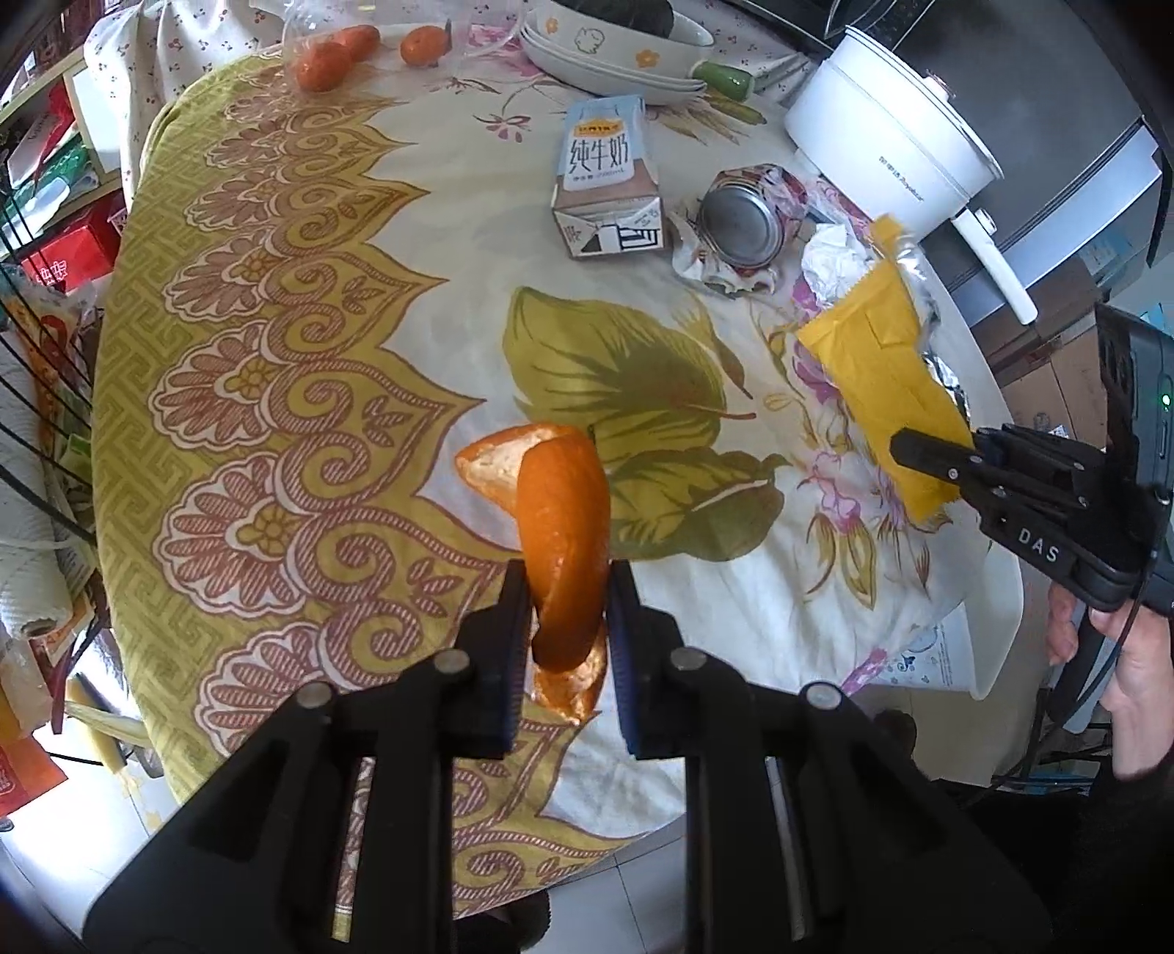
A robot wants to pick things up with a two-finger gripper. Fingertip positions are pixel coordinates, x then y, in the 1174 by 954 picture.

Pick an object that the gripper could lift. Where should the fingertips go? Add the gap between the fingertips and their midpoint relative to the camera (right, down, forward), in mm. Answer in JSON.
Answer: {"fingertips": [[516, 147], [668, 193]], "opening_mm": 87, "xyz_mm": [14, -156, 203]}

